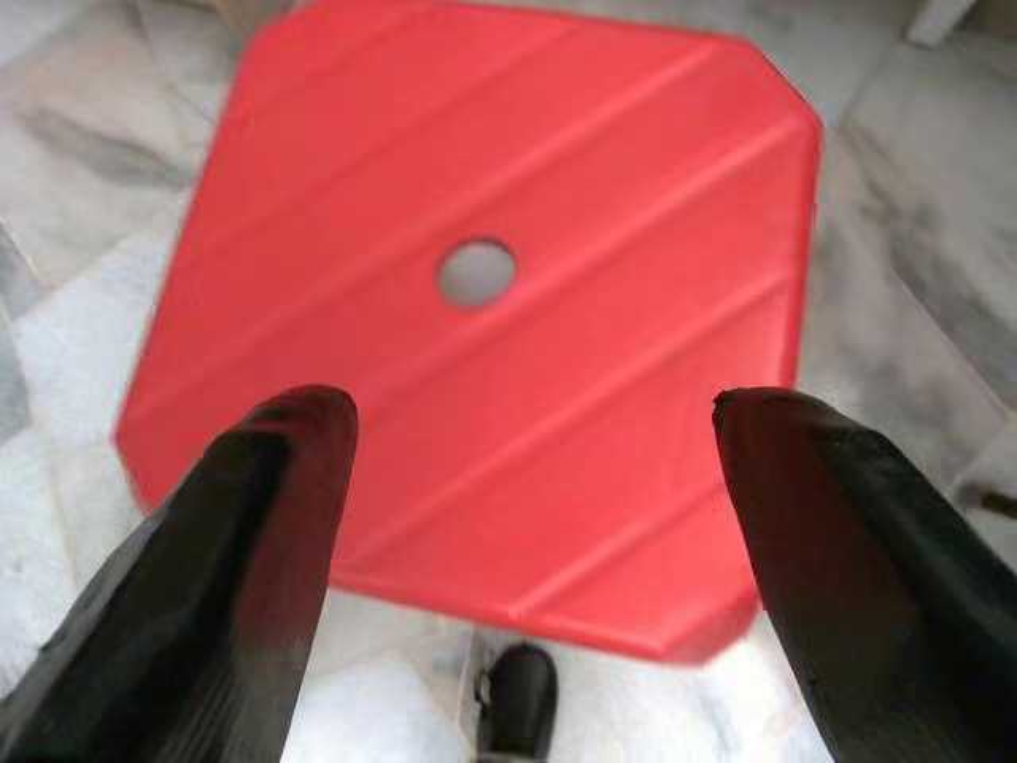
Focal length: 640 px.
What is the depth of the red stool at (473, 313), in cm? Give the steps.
Physical size: about 26.0 cm
Edges: (170, 263), (796, 366)
Apparent size = sqrt((796 - 170)^2 + (366 - 263)^2) = 634 px
Distance from the camera = focal length * physical size / apparent size = 640 * 26.0 / 634 = 26.2 cm
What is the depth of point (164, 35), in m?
0.851
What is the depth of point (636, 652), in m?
0.220
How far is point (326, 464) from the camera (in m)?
0.086
